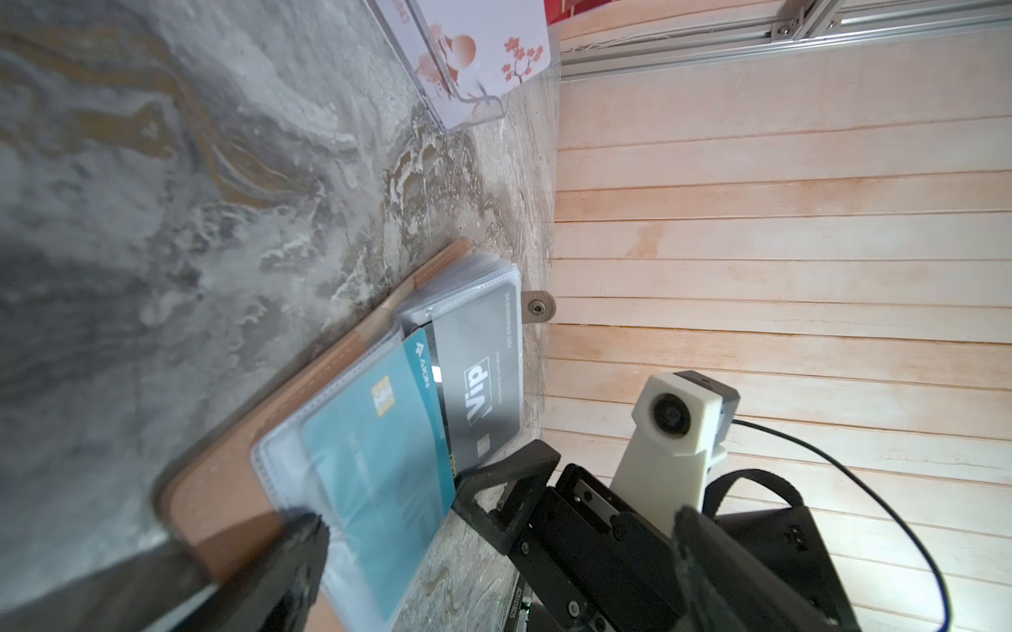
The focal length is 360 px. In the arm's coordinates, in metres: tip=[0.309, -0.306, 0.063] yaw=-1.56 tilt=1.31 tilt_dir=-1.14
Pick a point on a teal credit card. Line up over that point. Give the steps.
Teal credit card: pixel (374, 440)
Going straight down, the gripper lands at: (353, 507)
Offset right in the picture ≈ 0.009 m
Offset up in the picture ≈ 0.017 m
Picture right, in the arm's axes = (cos(yaw), sin(yaw)) = (cos(-1.56), sin(-1.56)) = (0.011, -1.000)
Picture up, in the arm's axes = (-sin(yaw), cos(yaw)) = (1.000, 0.011)
Move = offset right * picture right + offset up * picture up = 0.009 * (0.011, -1.000) + 0.017 * (1.000, 0.011) = (0.017, -0.009) m
Goal = tip + move = (0.309, -0.306) + (0.017, -0.009) = (0.326, -0.315) m
Length of the move = sqrt(0.017^2 + (-0.009)^2) = 0.019 m
Lined up before the move (within 0.02 m)? 0.019 < 0.02, so yes
